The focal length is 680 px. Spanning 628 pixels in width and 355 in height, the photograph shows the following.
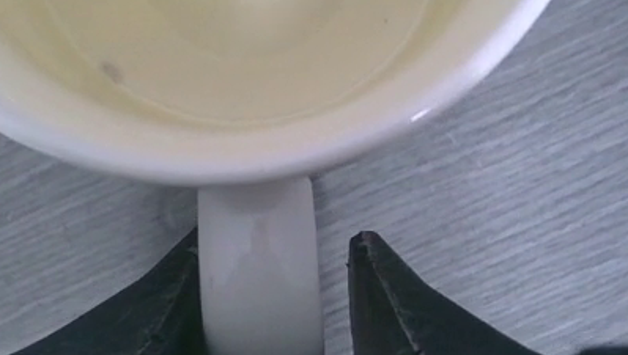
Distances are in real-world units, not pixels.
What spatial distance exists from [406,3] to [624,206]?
0.083 metres

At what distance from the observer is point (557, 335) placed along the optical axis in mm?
189

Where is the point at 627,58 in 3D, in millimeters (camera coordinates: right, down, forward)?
(80, -30, 175)

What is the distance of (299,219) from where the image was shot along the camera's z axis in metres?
0.105

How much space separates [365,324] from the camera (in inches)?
4.42

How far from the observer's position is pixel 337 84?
15.3 cm

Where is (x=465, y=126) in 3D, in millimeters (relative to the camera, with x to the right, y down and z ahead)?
(39, -13, 175)

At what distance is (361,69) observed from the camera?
15.3 centimetres

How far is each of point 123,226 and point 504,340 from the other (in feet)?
0.374

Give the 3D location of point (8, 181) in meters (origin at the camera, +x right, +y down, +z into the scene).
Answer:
(-0.078, 0.001, 0.171)

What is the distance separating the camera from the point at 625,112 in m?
0.178

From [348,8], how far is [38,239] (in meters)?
0.098

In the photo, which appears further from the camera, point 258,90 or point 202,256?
point 258,90

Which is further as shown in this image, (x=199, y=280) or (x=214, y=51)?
(x=214, y=51)

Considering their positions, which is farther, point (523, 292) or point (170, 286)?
point (523, 292)

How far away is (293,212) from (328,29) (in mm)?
68

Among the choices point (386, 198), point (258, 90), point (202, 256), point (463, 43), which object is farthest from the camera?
point (386, 198)

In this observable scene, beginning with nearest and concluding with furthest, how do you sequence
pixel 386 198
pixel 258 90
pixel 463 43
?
pixel 463 43 → pixel 258 90 → pixel 386 198

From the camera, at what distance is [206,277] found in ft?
0.342

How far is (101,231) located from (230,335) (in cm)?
8.4

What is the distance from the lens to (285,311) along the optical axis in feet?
0.341

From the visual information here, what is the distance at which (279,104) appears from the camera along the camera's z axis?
0.152 m

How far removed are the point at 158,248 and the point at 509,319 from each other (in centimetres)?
9.6
